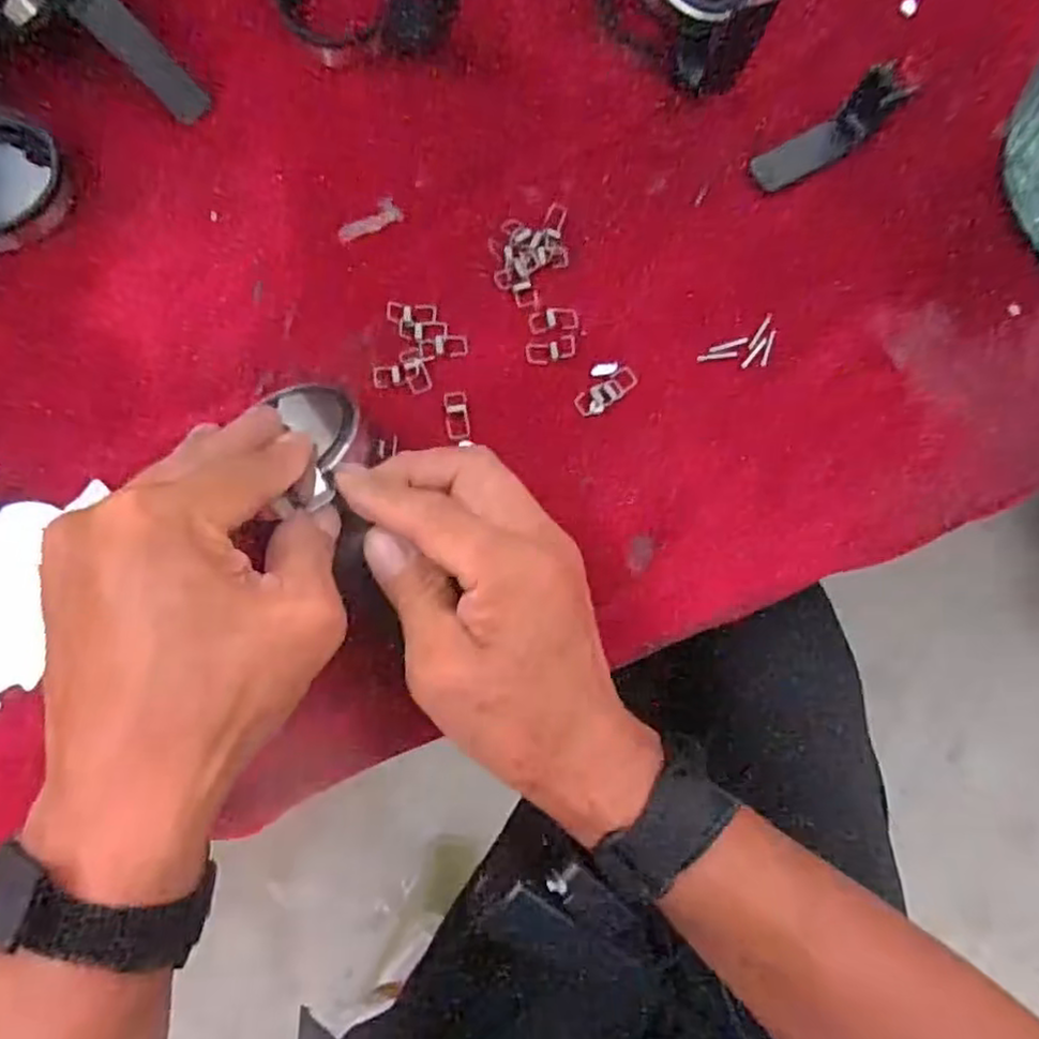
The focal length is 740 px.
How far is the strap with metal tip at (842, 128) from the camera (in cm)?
38.0
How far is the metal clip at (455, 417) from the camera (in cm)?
35.5
